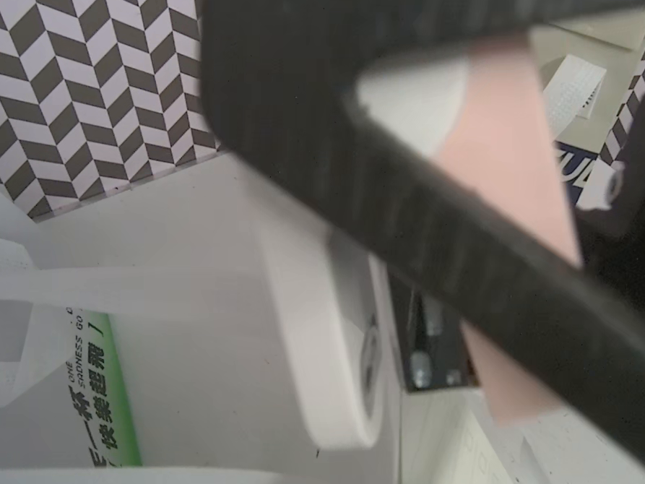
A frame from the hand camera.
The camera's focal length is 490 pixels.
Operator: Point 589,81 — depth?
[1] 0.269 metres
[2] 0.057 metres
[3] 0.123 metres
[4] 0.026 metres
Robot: 1
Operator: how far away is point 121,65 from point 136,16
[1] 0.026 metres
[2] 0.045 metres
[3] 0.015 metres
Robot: 2
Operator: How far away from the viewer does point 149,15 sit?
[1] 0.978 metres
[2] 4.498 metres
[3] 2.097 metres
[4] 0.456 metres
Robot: 4
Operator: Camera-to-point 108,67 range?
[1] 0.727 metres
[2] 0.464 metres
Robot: 2
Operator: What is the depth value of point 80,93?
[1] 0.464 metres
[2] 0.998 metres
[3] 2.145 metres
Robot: 1
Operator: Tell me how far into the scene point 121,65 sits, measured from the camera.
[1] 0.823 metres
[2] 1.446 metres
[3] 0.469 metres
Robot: 3
